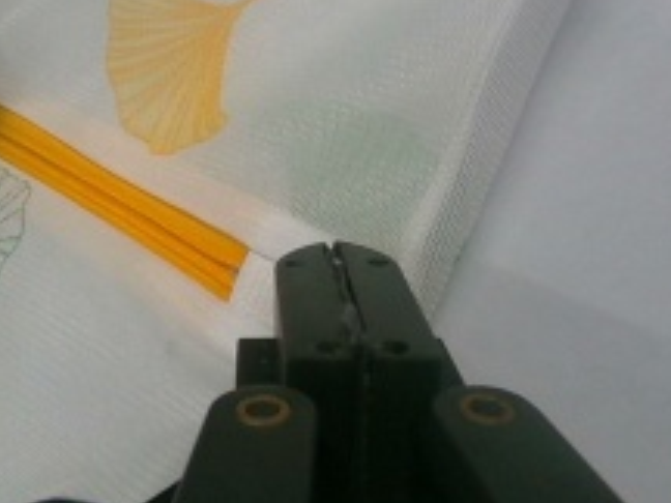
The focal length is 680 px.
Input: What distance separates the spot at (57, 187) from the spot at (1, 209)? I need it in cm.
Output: 1.6 cm
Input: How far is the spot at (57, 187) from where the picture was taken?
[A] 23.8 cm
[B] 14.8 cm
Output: B
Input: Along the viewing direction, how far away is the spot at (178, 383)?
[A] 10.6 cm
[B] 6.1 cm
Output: A
